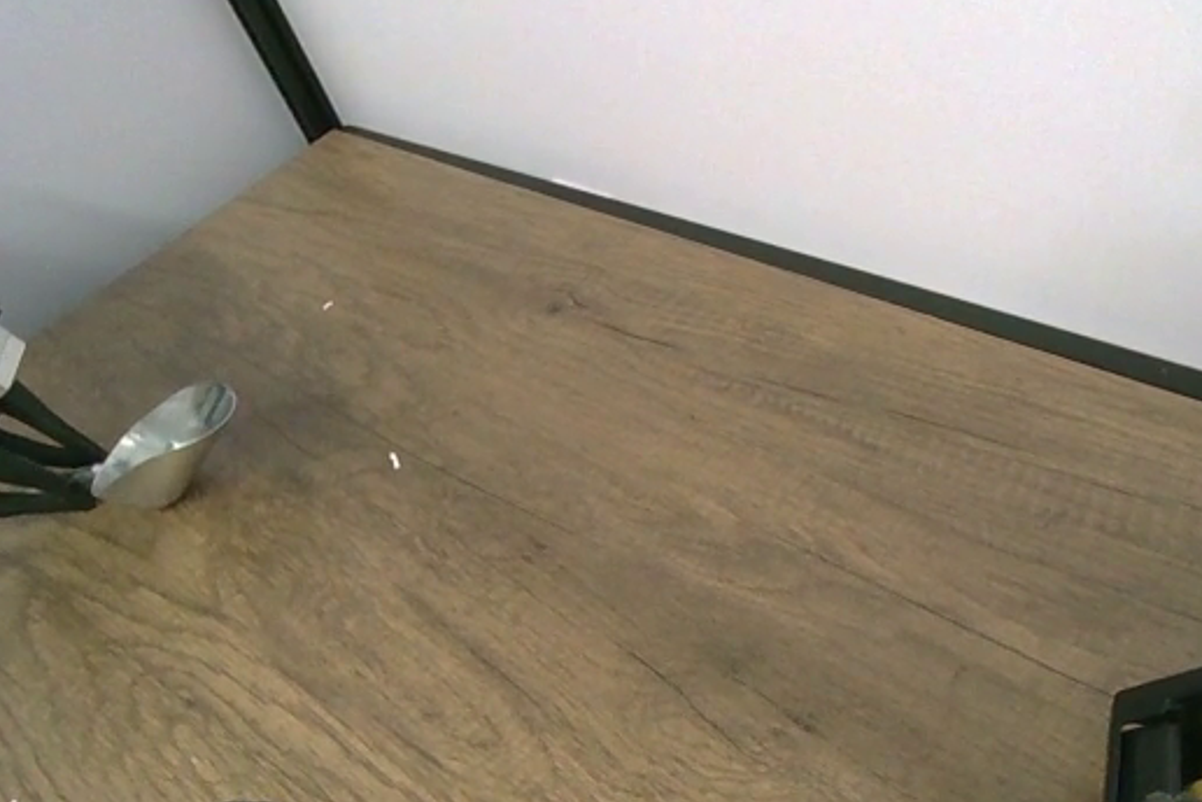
- the scoop measured length: 9.1 cm
- the scoop distance to camera: 51.4 cm
- the scoop span across: 4.3 cm
